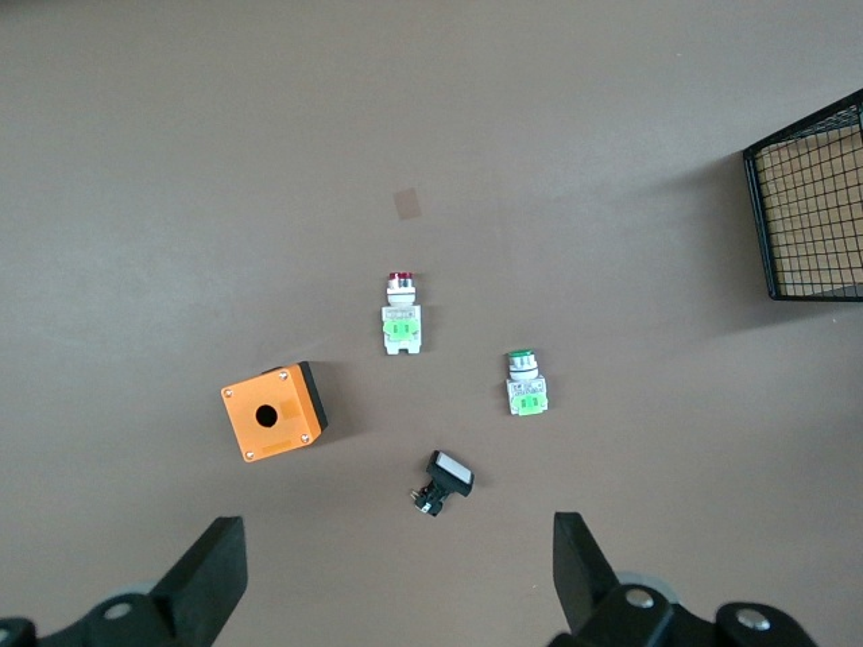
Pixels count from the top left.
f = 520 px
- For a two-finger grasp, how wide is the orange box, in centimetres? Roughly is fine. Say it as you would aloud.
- Nine centimetres
